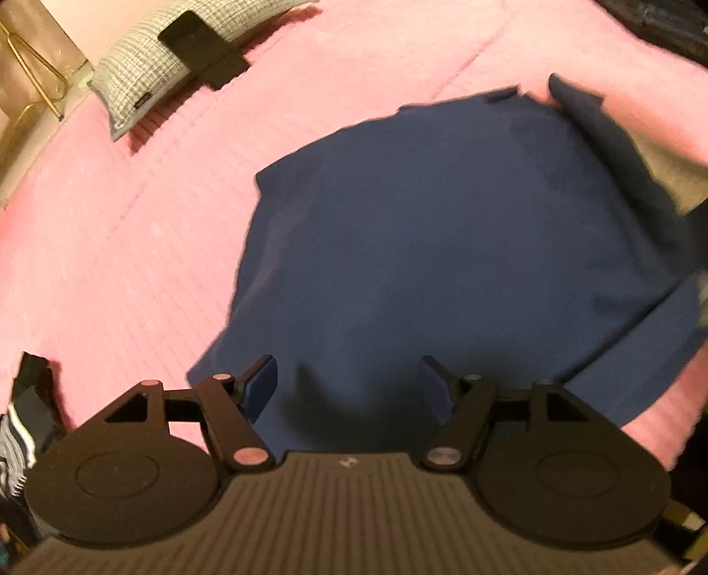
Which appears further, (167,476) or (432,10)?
(432,10)

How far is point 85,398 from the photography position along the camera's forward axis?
0.31m

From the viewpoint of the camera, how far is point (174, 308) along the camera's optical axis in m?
0.32

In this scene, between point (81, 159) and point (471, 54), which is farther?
point (81, 159)

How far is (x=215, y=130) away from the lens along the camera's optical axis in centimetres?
41.4

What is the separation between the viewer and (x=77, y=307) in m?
0.37

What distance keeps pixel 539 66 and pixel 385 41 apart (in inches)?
9.59

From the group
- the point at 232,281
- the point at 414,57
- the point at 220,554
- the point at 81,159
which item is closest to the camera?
the point at 220,554

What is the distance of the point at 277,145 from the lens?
37.2 cm

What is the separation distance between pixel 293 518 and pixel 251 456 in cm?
2.0

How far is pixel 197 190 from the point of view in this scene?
0.38 metres

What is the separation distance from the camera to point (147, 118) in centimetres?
48.5

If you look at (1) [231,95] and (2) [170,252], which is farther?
(1) [231,95]

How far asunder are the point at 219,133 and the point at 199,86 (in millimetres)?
178

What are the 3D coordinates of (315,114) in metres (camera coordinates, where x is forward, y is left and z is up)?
(0.378, 0.043, 0.219)

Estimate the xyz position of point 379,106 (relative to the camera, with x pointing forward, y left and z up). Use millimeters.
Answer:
(362, -37, 221)

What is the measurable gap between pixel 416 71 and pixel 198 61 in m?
0.36

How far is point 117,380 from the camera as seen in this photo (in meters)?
0.31

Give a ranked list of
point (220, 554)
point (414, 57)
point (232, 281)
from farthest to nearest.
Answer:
point (414, 57)
point (232, 281)
point (220, 554)

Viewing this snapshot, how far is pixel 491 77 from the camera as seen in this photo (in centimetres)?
35.0

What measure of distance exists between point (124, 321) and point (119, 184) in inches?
10.13

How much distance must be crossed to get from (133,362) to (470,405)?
0.37 metres

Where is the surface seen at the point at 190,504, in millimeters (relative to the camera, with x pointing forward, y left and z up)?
(44, 28, -38)
